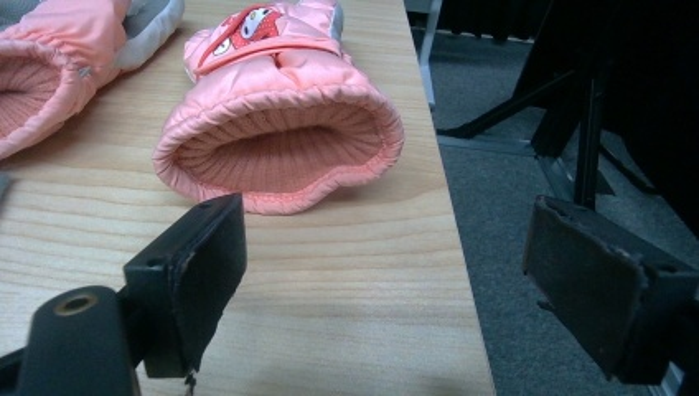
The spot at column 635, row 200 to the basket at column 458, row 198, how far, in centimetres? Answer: Basket not visible
Depth reading at the patch glove at column 281, row 116, in centimetres? Answer: Roughly 12.9 cm
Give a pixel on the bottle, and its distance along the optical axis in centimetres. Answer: No bottle visible
